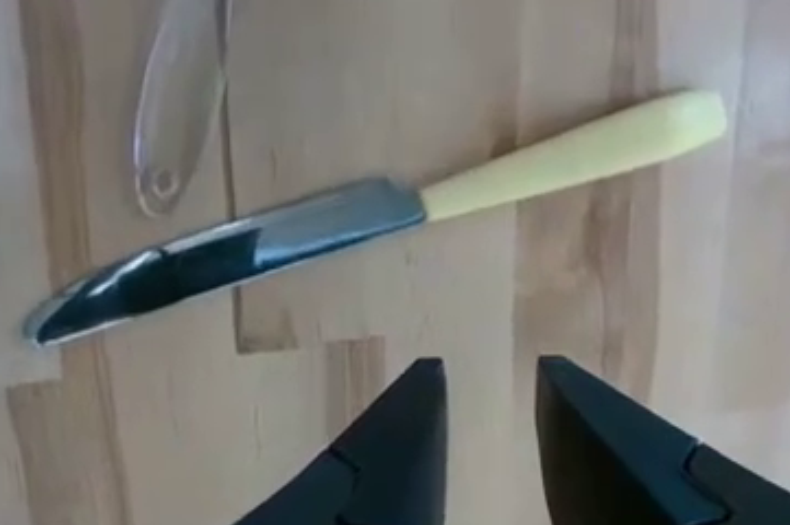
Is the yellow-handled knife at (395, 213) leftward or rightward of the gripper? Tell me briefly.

From what I can see, left.

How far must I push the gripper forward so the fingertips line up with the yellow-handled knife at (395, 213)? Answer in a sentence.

The yellow-handled knife at (395, 213) is 103 millimetres ahead.

